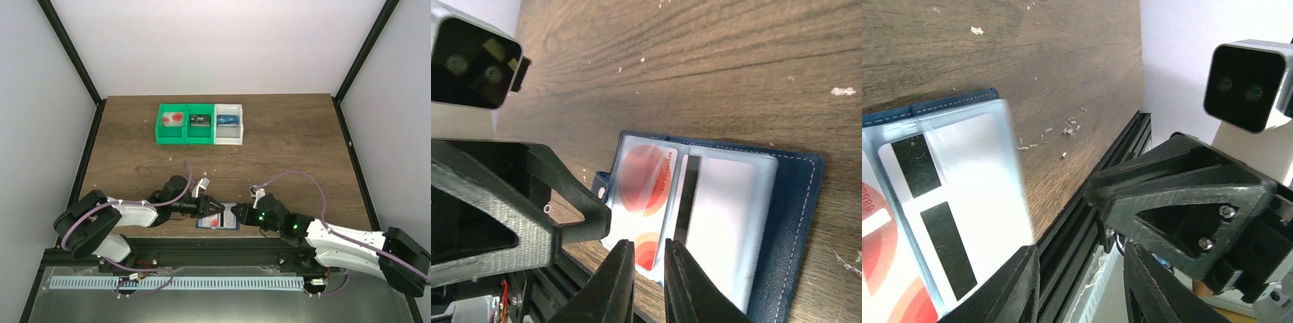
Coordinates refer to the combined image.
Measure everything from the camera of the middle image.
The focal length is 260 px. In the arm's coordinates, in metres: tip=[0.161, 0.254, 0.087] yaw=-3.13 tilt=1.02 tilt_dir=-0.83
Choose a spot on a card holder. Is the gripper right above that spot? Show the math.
Card holder: pixel (794, 222)
Going straight down, the gripper lands at: (735, 248)
Offset right in the image ~ 0.027 m
Offset up in the image ~ 0.013 m
Image right, in the arm's axes = (cos(yaw), sin(yaw)) = (cos(-3.13), sin(-3.13)) = (-1.000, -0.012)
Image up, in the arm's axes = (-sin(yaw), cos(yaw)) = (0.012, -1.000)
Move = offset right * image right + offset up * image up = 0.027 * (-1.000, -0.012) + 0.013 * (0.012, -1.000) = (-0.027, -0.013) m
Goal = tip + move = (0.161, 0.254) + (-0.027, -0.013) = (0.134, 0.241) m
Distance to move = sqrt((-0.027)**2 + (-0.013)**2) = 0.030 m
Lined up (within 0.02 m)? 0.030 >= 0.02, so no
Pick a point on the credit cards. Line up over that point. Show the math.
Credit cards: pixel (643, 178)
Going straight down, the gripper lands at: (735, 248)
Offset right in the image ~ -0.068 m
Offset up in the image ~ 0.045 m
Image right, in the arm's axes = (cos(yaw), sin(yaw)) = (cos(-3.13), sin(-3.13)) = (-1.000, -0.012)
Image up, in the arm's axes = (-sin(yaw), cos(yaw)) = (0.012, -1.000)
Move = offset right * image right + offset up * image up = -0.068 * (-1.000, -0.012) + 0.045 * (0.012, -1.000) = (0.069, -0.044) m
Goal = tip + move = (0.161, 0.254) + (0.069, -0.044) = (0.230, 0.210) m
Distance to move = sqrt(0.069**2 + (-0.044)**2) = 0.082 m
Lined up to begin with (within 0.02 m)? 0.082 >= 0.02, so no
